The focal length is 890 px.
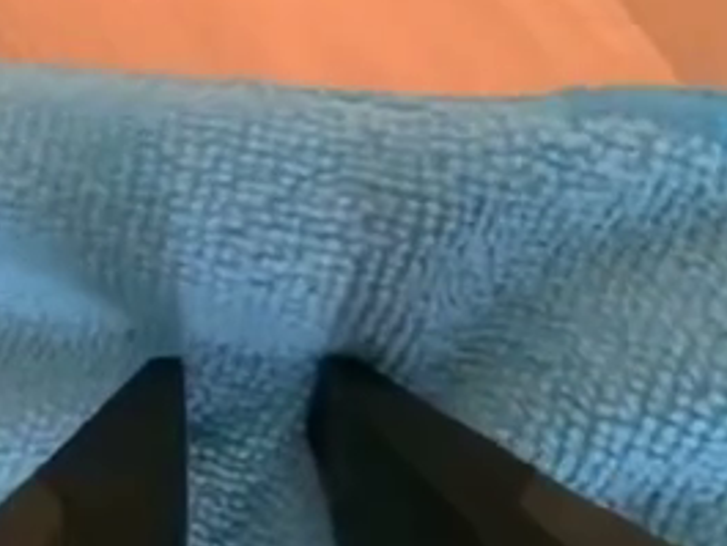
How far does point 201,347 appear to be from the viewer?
0.116 m

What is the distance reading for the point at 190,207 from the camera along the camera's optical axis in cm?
11.0

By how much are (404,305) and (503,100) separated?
27 millimetres

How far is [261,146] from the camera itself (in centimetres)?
10.8

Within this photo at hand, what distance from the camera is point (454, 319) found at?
0.371 ft

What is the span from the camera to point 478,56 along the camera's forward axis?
10.7 cm

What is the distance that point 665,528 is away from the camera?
4.26 inches

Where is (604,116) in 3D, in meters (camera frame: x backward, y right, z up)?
(-0.107, 0.026, 0.018)

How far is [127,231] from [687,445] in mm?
70

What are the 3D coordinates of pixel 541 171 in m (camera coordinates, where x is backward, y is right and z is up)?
(-0.108, 0.020, 0.012)

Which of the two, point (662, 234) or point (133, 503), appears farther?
point (662, 234)

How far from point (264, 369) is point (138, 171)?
0.099 feet

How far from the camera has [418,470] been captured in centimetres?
8.0

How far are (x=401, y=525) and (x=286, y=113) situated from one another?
51 millimetres

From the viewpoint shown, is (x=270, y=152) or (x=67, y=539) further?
(x=270, y=152)

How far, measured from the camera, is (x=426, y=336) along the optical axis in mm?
114

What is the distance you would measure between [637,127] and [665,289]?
0.019 metres

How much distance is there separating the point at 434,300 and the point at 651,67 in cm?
3.6

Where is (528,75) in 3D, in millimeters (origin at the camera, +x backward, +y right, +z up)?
(-107, 18, 23)

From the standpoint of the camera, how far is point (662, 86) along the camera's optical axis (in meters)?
0.107
